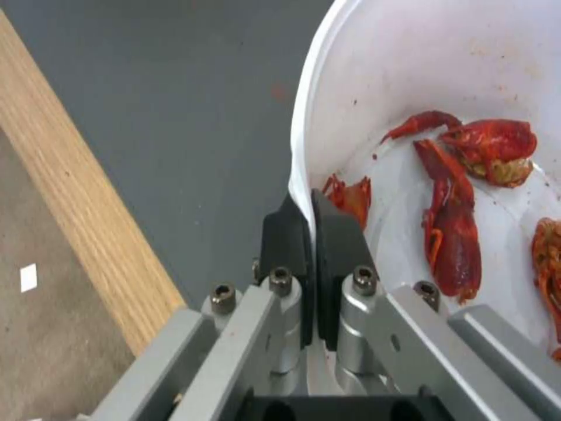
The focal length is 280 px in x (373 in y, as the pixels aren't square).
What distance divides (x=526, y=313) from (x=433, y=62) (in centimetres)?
12.3

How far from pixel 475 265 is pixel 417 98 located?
0.265 feet

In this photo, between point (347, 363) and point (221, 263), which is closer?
point (347, 363)

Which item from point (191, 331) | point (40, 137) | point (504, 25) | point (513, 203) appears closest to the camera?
point (191, 331)

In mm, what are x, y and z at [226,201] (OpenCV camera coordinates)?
(-37, -3, 191)

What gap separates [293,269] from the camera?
3.71 inches

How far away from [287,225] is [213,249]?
87 millimetres

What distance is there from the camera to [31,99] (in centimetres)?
21.0

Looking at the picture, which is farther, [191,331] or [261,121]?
[261,121]

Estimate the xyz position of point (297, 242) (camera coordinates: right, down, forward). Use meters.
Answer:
(0.006, 0.009, 0.103)

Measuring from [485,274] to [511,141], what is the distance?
6.2 centimetres

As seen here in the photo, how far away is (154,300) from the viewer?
0.572ft

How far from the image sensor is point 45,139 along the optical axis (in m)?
0.201

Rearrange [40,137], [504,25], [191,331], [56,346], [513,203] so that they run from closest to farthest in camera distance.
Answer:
[191,331], [504,25], [513,203], [40,137], [56,346]

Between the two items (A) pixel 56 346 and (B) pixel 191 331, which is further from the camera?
(A) pixel 56 346

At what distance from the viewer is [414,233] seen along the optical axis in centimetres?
17.3

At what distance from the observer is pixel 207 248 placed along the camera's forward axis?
18.2 cm

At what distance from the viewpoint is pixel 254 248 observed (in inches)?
7.20

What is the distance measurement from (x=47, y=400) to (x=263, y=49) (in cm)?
108.8

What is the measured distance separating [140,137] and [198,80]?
5.4 cm

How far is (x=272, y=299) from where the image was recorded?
78 mm

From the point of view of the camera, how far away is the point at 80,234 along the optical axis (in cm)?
18.5

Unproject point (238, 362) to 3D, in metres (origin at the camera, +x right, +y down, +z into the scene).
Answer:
(-0.010, 0.026, 0.063)
